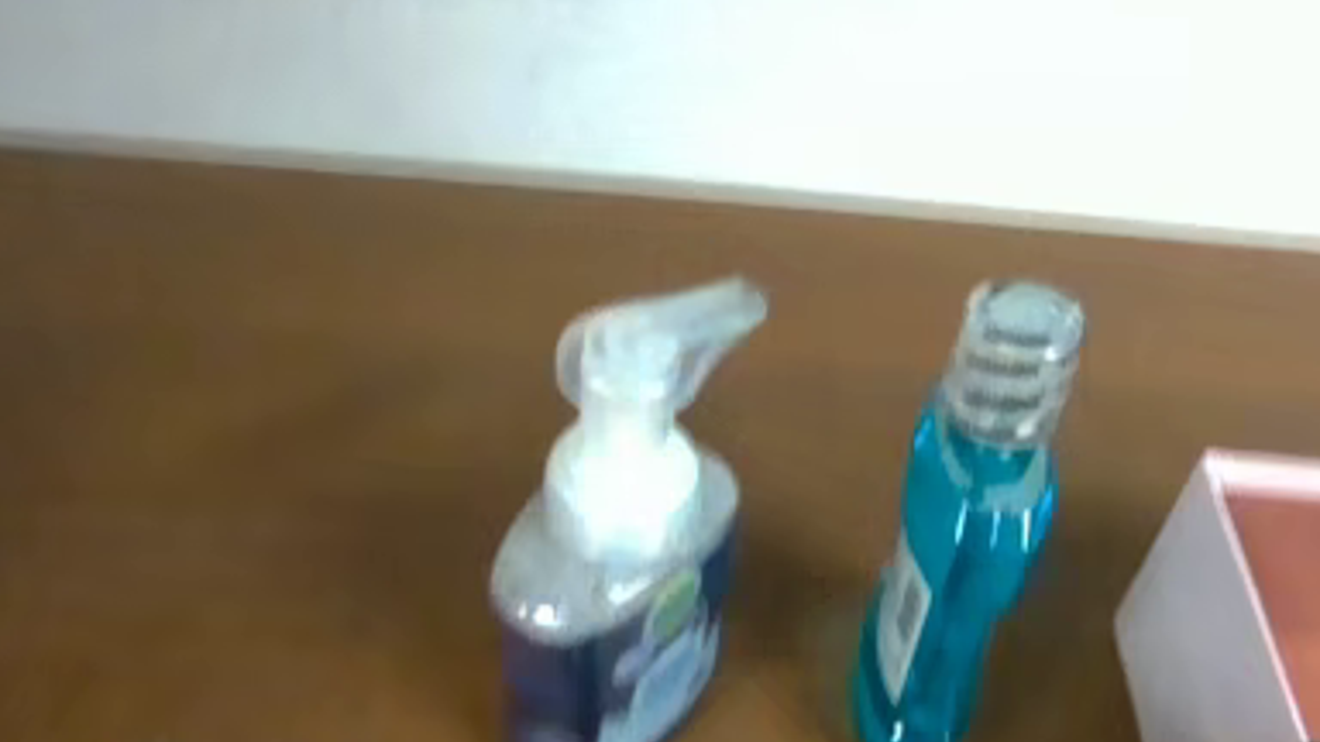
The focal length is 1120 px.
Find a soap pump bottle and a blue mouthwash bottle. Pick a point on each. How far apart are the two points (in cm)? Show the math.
Soap pump bottle: at (617, 558), depth ~ 29.2 cm
Blue mouthwash bottle: at (981, 462), depth ~ 29.1 cm
Gap in the image plane ~ 9.8 cm
Depth gap = 29.2 - 29.1 = 0.1 cm
Straight-line distance = sqrt(gap in the image plane**2 + depth gap**2) = sqrt(9.8**2 + 0.1**2) = 9.8 cm
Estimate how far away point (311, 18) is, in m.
0.582
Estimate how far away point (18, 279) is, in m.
0.526
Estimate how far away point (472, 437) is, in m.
0.474
